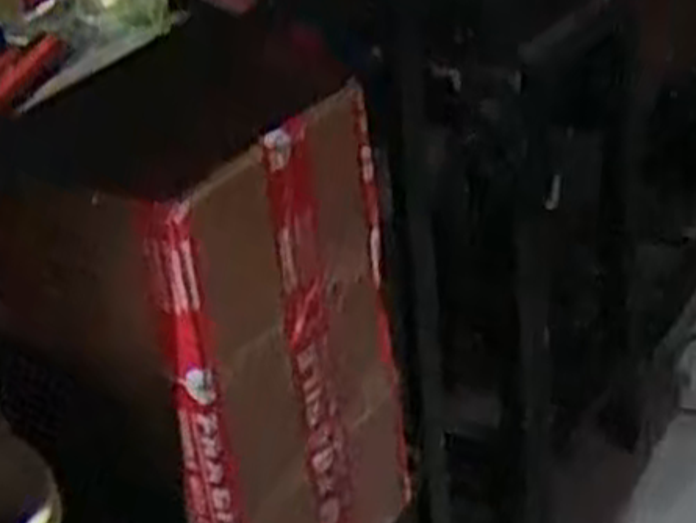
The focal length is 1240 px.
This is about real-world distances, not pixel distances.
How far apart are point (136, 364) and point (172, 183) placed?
0.473 ft

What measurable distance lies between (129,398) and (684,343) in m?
1.71

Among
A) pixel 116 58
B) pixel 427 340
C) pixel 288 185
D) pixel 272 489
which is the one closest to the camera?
pixel 116 58

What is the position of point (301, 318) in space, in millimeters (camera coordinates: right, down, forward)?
(-32, 39, 851)

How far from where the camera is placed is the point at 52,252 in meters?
0.82

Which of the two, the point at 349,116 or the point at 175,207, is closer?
the point at 175,207

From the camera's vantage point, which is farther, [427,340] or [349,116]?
[427,340]

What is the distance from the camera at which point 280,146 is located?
0.78 meters

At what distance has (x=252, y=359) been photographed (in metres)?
0.85

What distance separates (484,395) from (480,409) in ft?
0.08

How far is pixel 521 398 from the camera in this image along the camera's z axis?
1848 millimetres

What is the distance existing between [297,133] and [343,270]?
0.13 meters

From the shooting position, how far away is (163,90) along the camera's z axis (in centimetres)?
74.3

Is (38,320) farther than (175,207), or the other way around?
(38,320)

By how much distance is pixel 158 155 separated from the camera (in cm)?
77.9

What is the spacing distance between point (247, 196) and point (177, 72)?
3.98 inches

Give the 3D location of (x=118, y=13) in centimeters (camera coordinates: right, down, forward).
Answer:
(-13.2, -14.3, 70.7)

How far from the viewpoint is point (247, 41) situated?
0.71 meters

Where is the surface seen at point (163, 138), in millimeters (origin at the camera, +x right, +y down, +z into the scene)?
(-115, -77, 770)

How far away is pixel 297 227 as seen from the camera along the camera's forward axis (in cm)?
82.5

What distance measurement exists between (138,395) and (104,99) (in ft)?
0.76

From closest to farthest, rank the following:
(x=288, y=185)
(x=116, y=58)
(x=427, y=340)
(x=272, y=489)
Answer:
1. (x=116, y=58)
2. (x=288, y=185)
3. (x=272, y=489)
4. (x=427, y=340)

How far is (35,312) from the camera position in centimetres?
85.5
